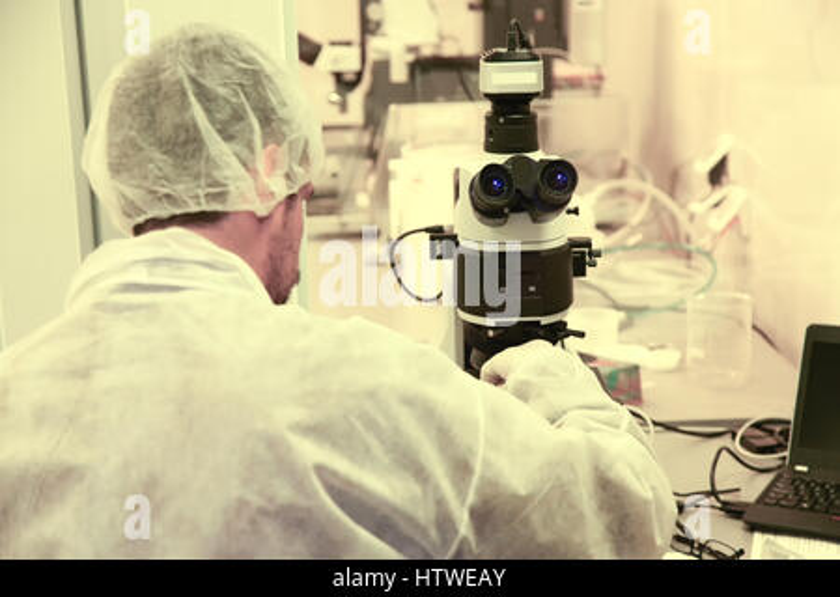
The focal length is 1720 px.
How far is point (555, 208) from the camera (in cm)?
205.7
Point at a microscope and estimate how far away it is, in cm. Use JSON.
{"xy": [510, 221], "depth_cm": 208.2}
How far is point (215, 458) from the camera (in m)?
1.682
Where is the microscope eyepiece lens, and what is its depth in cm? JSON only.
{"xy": [493, 191], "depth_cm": 205.0}
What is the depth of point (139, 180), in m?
1.834
